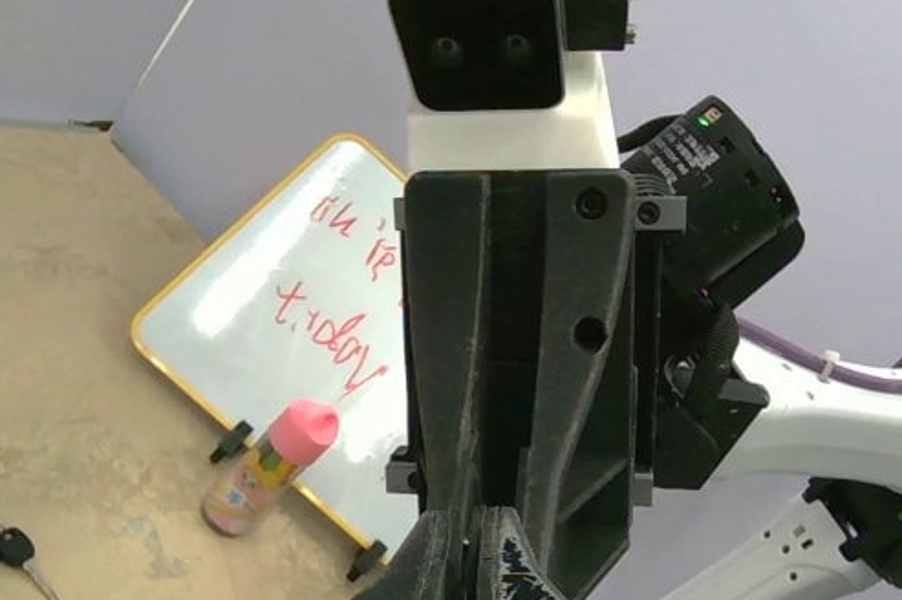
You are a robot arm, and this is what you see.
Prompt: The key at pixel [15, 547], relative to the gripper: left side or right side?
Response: left

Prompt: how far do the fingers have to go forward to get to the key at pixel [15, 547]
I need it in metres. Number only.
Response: 0.165

